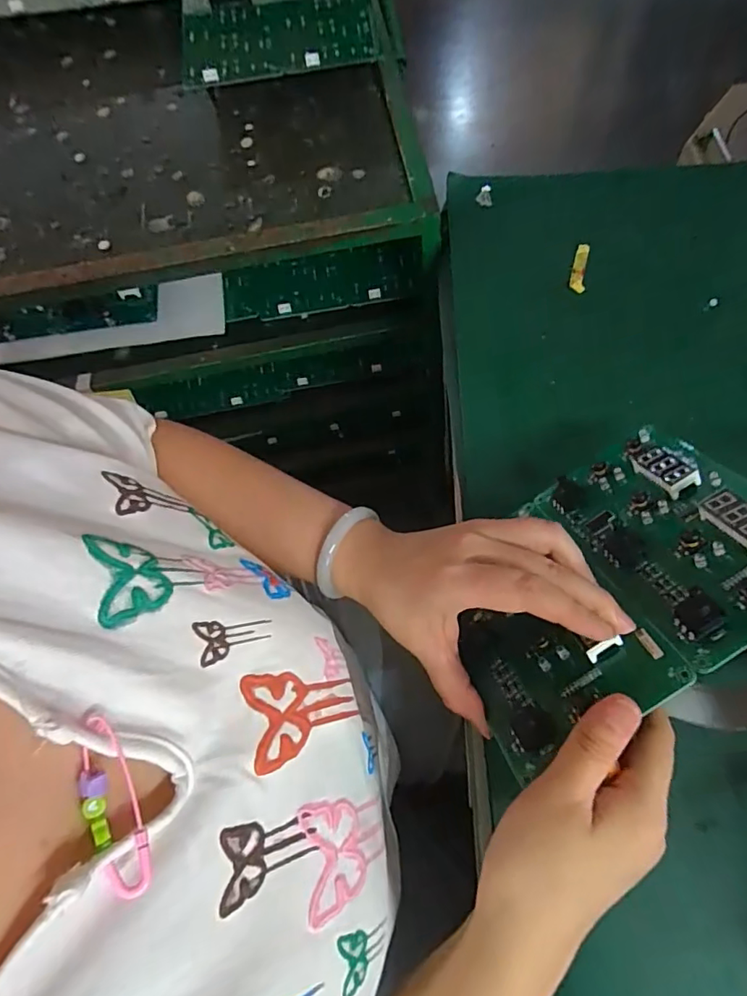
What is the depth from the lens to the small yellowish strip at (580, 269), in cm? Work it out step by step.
Edges: (582, 243), (576, 294)
True span across the line of sight ≈ 4.6 cm
Span in pixels = √((582 - 576)² + (294 - 243)²) = 51 px
Focal length ≈ 530 px
Distance from the camera = focal length × true span / span in pixels = 530 × 4.6 / 51 = 47.8 cm
